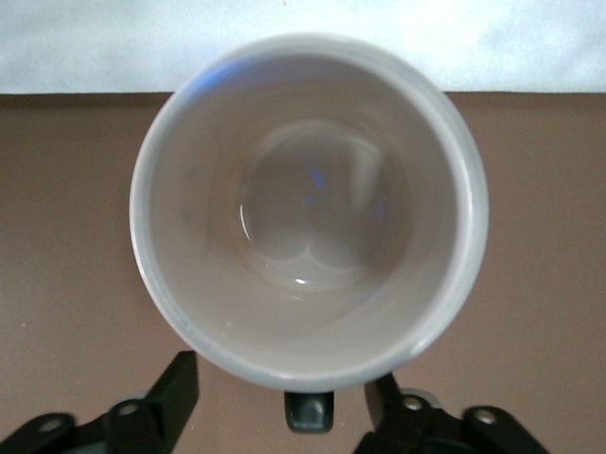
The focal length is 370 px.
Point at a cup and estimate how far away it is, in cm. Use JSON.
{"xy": [310, 194], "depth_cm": 17.8}
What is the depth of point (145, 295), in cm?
18.8
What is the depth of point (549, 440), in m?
0.18
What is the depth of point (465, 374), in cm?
18.2
